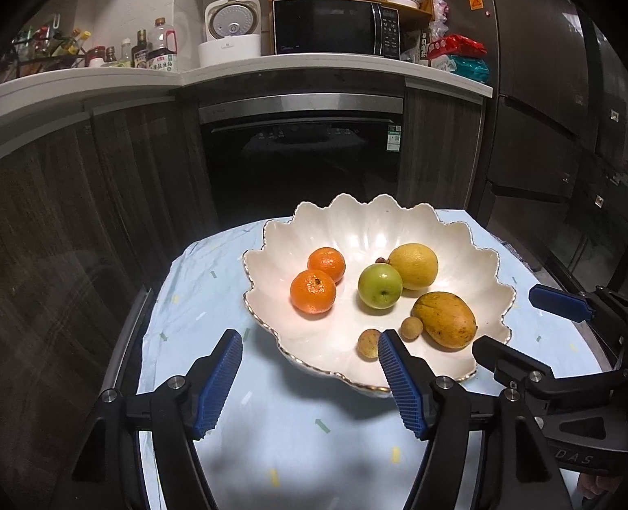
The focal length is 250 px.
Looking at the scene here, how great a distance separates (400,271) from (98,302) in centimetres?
39.6

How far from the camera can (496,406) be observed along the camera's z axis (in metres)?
0.06

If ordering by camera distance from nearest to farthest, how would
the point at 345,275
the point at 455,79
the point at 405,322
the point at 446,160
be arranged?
the point at 405,322 → the point at 345,275 → the point at 455,79 → the point at 446,160

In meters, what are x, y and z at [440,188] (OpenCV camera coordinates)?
(0.454, -0.245, 0.796)

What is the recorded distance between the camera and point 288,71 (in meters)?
0.53

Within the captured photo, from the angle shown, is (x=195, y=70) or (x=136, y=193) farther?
(x=195, y=70)

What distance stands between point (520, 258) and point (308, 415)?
1.430ft

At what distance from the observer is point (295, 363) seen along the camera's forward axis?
153mm

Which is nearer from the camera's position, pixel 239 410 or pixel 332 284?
pixel 239 410

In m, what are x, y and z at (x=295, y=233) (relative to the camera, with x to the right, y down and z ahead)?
(-0.024, -0.027, 0.314)

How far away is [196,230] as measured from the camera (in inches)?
26.76

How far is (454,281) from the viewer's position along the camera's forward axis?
0.919 ft

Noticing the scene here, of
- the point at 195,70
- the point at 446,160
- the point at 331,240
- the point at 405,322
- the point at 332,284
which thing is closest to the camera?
the point at 405,322

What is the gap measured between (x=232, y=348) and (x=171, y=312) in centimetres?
20.9

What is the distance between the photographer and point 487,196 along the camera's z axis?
732 millimetres

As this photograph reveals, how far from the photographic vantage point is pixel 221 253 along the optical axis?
0.35 m

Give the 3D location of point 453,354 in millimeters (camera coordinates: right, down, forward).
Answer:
(135, 94, 200)

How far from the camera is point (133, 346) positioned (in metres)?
0.30

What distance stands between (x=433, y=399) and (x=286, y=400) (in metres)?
0.16

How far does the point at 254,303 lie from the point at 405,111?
2.345ft

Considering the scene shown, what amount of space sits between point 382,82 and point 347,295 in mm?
632

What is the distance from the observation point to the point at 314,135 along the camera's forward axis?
655 mm

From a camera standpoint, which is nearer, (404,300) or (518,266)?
(404,300)
